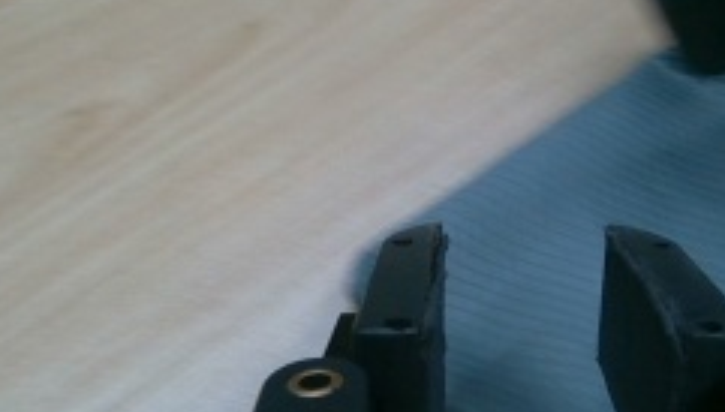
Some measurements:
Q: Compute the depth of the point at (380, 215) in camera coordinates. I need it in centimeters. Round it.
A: 15
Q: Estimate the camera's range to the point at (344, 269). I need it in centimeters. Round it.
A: 15
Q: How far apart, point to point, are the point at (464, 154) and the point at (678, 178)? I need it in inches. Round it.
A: 2
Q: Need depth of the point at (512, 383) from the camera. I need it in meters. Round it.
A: 0.12
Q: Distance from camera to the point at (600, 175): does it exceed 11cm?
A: yes
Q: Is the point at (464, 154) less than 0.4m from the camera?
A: yes
